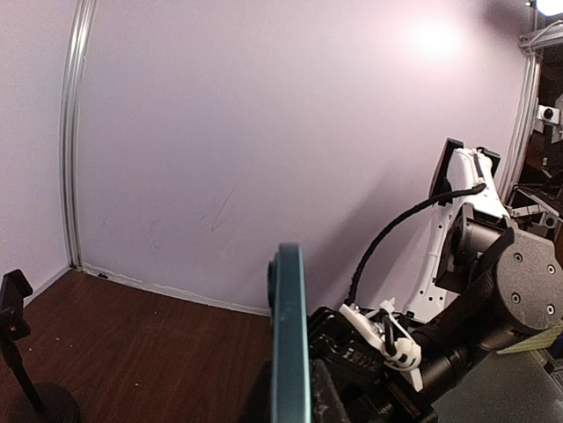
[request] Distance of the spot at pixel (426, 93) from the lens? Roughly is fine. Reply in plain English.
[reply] Around 519 mm.
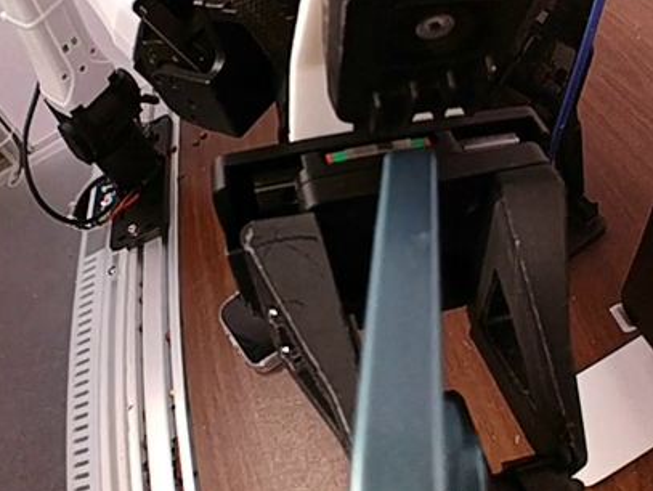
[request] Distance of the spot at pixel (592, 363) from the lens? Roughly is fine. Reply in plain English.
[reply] Around 314 mm.
